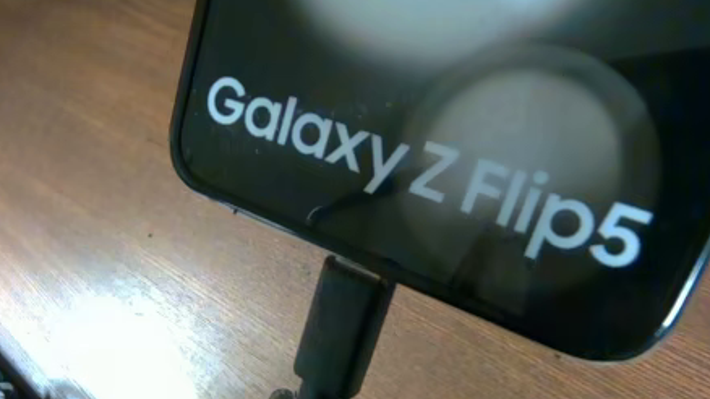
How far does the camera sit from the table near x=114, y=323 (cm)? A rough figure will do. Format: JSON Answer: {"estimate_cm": 39}
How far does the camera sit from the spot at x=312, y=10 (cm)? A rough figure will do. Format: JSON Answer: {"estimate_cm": 7}
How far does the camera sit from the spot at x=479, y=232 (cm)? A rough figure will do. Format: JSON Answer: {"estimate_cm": 7}
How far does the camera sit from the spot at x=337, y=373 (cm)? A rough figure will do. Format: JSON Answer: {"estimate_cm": 8}
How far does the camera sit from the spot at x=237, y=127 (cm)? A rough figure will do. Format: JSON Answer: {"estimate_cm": 8}
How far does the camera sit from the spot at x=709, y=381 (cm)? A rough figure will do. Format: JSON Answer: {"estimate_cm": 24}
